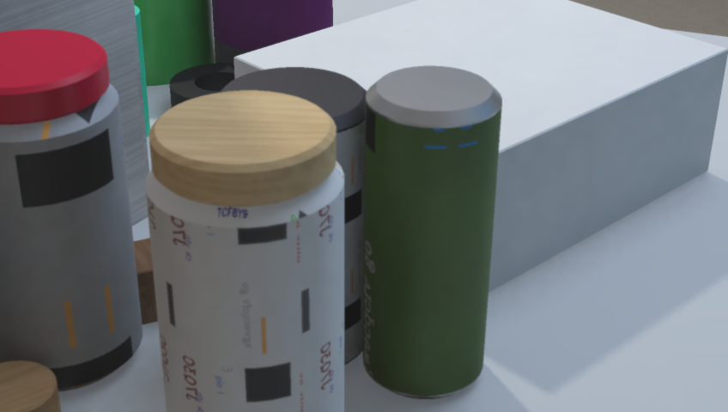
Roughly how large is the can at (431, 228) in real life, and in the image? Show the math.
Actual span ≈ 13.9 cm
Endpoints: (430, 398), (433, 66)
Apparent span = √((433 − 430)² + (398 − 66)²) = 332 px
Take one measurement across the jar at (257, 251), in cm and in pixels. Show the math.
Actual span ≈ 6.5 cm
Endpoints: (151, 251), (343, 251)
Apparent span = 343 − 151 = 192 px
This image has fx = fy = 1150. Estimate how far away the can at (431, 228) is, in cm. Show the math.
Distance = focal length × actual span ÷ apparent span = 1150 × 13.9 ÷ 332 = 48.1 cm
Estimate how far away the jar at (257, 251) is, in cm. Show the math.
Distance = focal length × actual span ÷ apparent span = 1150 × 6.5 ÷ 192 = 38.9 cm
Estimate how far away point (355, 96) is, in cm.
46.7
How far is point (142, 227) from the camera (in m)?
0.62
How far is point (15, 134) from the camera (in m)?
0.43
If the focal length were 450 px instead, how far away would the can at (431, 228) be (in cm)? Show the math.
Distance = focal length × actual span ÷ apparent span = 450 × 13.9 ÷ 332 = 18.8 cm
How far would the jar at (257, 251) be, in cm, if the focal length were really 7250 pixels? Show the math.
Distance = focal length × actual span ÷ apparent span = 7250 × 6.5 ÷ 192 = 245.4 cm
